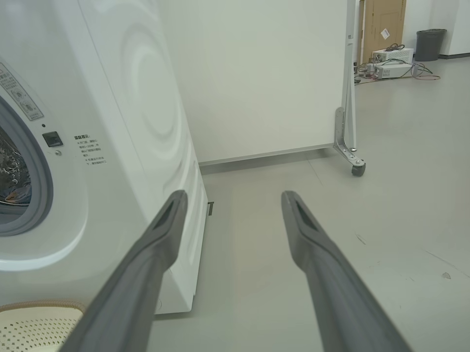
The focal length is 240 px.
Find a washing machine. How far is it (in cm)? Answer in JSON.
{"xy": [54, 159], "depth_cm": 37.8}
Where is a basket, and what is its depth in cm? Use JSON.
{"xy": [23, 326], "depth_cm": 56.1}
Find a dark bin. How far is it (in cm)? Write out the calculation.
Location: (431, 37)
Opposite edges: (416, 44), (441, 46)
Size in the image = sqrt((441 - 416)**2 + (46 - 44)**2) = 25 px
Physical size ~ 31.8 cm
Depth = focal length * physical size / size in the image = 240 * 31.8 / 25 = 305.3 cm
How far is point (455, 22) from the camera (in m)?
2.663
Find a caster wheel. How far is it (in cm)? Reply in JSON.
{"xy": [356, 169], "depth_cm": 97.1}
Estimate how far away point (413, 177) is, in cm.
90.2
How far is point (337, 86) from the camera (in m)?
0.985
